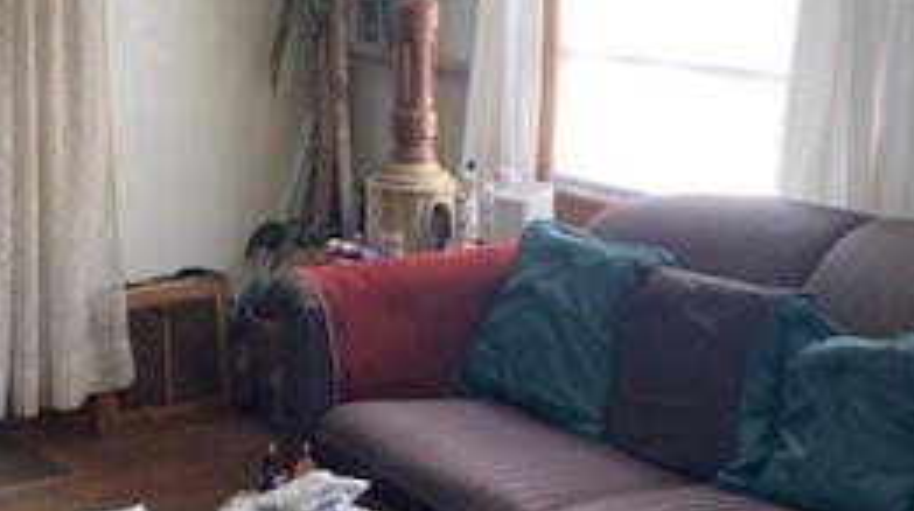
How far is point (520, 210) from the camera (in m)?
3.779
